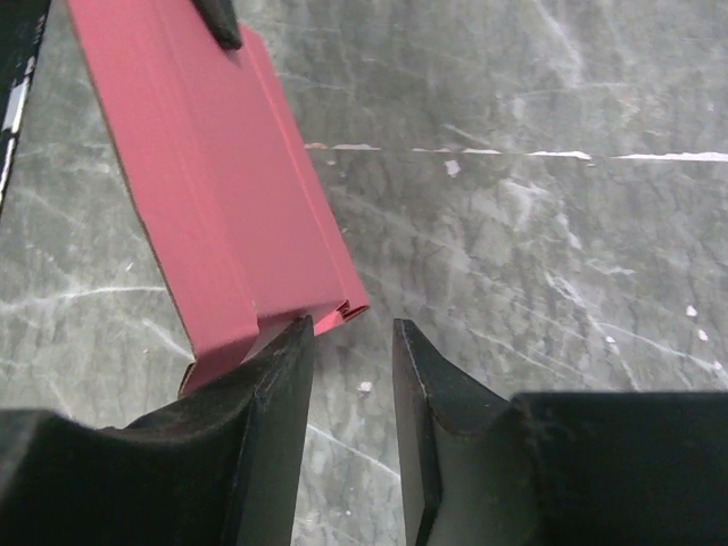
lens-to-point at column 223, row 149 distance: 5.4 inches
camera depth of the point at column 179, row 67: 5.0 inches
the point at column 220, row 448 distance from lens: 2.4 inches
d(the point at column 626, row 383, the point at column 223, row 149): 7.3 inches
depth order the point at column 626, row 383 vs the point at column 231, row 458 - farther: the point at column 626, row 383
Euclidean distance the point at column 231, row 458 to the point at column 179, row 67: 4.0 inches
